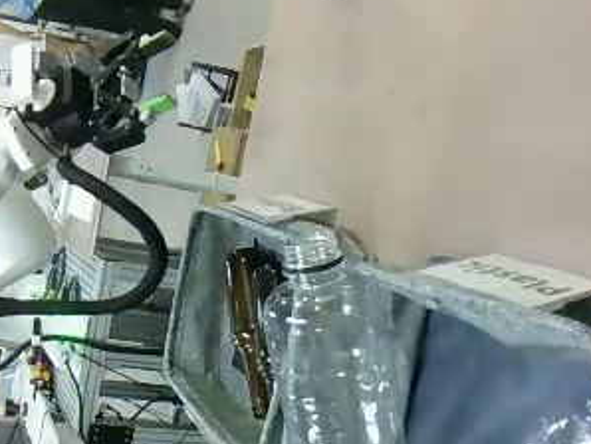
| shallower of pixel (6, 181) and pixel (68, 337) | Pixel (6, 181). |
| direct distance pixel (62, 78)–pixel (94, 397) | 162.2 cm. |
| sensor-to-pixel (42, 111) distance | 77.2 cm. |
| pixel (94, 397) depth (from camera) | 218.1 cm. |
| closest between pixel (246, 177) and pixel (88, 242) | Pixel (246, 177). |
